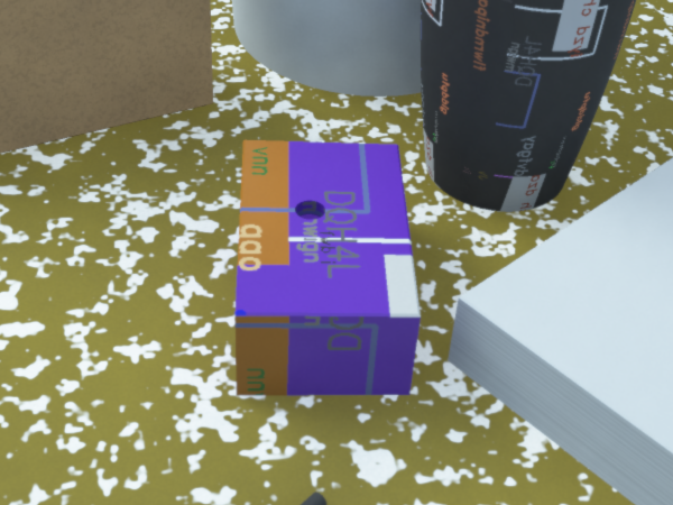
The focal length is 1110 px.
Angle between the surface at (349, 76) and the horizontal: 86 deg
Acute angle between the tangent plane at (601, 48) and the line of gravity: 5 deg
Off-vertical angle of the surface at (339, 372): 0 deg
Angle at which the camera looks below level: 41 deg
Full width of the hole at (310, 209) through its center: 0.7 centimetres
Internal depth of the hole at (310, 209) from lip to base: 0.4 centimetres
